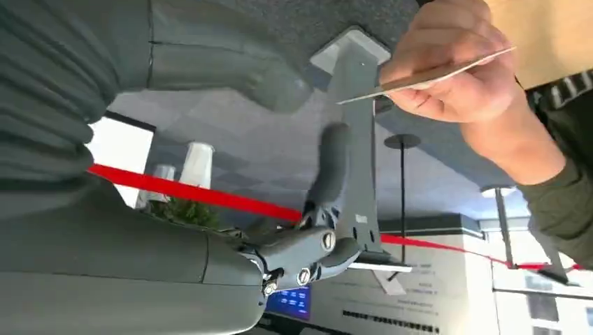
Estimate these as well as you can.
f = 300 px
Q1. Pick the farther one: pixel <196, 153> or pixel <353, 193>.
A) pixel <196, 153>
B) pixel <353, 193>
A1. A

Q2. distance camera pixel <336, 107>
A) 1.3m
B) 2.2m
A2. A

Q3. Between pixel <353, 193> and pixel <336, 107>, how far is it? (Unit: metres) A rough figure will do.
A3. 0.4m

